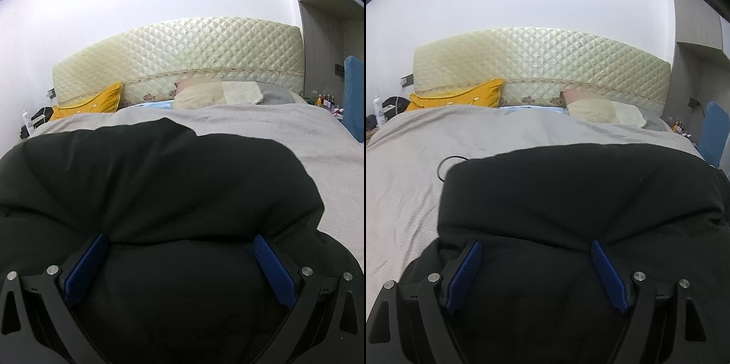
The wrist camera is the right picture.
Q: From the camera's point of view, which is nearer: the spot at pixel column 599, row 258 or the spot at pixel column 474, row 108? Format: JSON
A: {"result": "spot at pixel column 599, row 258"}
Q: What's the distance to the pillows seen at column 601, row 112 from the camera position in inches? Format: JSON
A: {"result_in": 28.5}
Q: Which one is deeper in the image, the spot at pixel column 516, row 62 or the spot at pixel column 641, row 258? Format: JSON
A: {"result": "spot at pixel column 516, row 62"}
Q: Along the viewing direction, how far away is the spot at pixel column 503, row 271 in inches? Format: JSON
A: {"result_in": 3.8}
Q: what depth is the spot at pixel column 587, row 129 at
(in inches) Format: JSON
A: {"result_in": 22.7}
